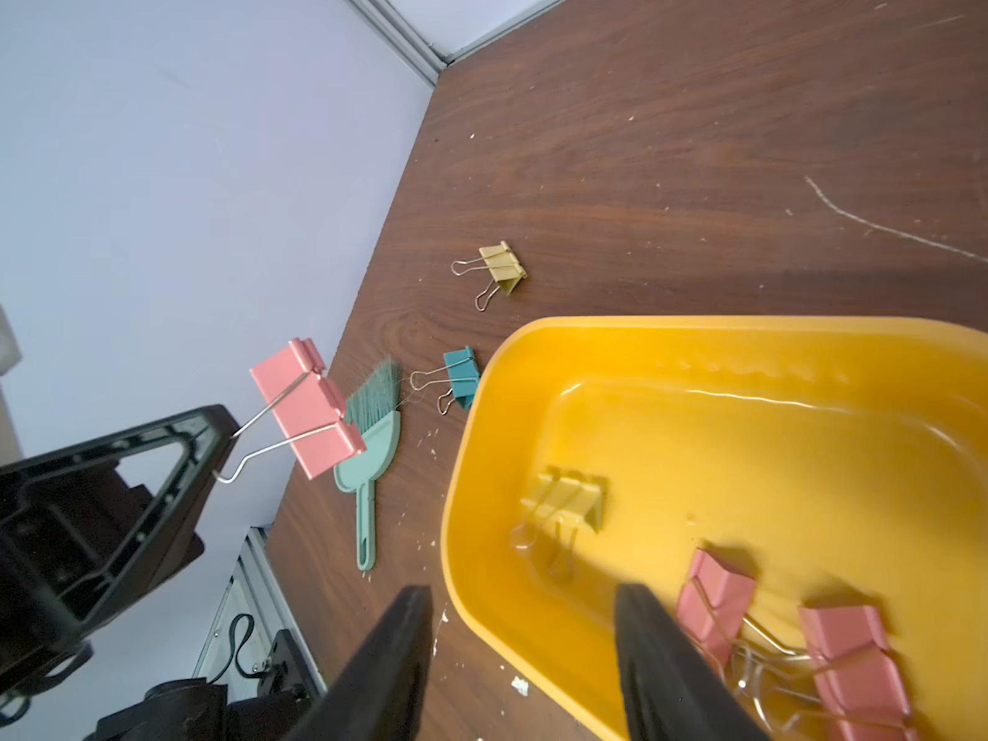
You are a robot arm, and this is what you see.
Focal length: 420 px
The lateral offset of the pink clip at <718, 585> from the gripper fingertips is 100mm right.
Moving straight along its axis, the tool tip reaches the level of the teal dustpan at <356, 474> after 301mm.
To line up with the teal dustpan at <356, 474>, the gripper must shift left.
Only counting the approach direction, the pink clip at <718, 585> is forward of the fingertip plane by 71mm.
